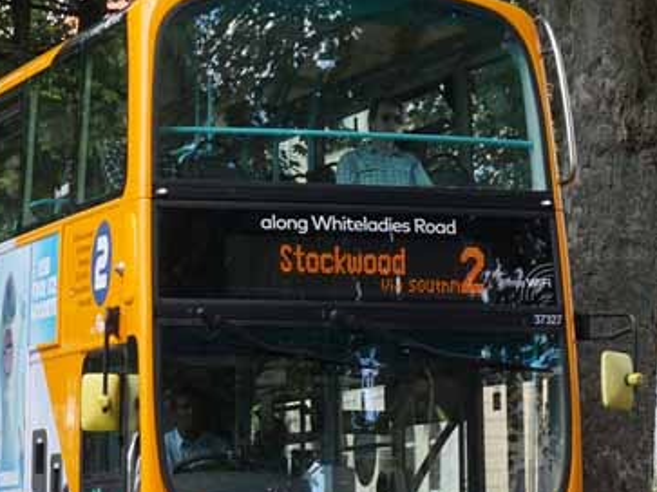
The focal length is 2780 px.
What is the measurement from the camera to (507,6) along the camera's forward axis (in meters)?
17.0

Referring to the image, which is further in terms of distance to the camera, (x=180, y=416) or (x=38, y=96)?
(x=38, y=96)

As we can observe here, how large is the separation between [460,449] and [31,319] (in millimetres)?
3481

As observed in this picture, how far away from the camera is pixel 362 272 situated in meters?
16.0

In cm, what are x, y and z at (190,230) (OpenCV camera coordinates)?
(-78, -9, 1583)

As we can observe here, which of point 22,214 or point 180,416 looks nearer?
point 180,416

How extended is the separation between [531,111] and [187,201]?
2.24 m

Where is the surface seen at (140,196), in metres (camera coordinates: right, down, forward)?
(-1.07, -0.28, 15.86)

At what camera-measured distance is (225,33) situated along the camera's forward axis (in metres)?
16.4

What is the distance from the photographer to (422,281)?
1609 centimetres

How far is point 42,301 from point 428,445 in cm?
318

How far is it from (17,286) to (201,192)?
9.60 ft

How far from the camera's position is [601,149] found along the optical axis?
20419mm

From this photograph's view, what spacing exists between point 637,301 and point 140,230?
5773 mm

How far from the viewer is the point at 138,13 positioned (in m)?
16.3

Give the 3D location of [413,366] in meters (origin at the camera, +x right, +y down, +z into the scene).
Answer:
(0.49, 0.69, 15.94)

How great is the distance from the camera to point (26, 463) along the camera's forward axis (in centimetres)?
1797

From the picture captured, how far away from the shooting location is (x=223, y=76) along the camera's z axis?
638 inches

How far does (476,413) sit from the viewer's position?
15992mm

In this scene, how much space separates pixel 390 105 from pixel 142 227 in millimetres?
1742
